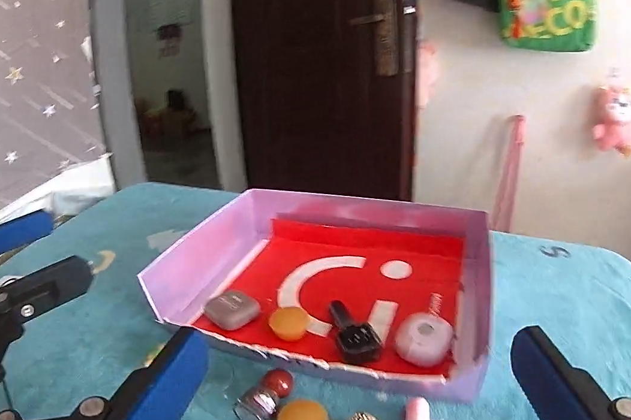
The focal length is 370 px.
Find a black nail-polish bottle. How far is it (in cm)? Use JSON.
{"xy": [353, 333], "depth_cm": 30.8}
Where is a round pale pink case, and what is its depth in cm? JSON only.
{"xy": [422, 340], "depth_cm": 29.0}
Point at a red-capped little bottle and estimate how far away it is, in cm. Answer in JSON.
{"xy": [265, 397], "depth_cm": 24.1}
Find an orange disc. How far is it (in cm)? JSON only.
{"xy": [289, 324], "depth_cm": 32.0}
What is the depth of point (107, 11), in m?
1.605
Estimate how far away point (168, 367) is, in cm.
8.0
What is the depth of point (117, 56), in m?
1.803
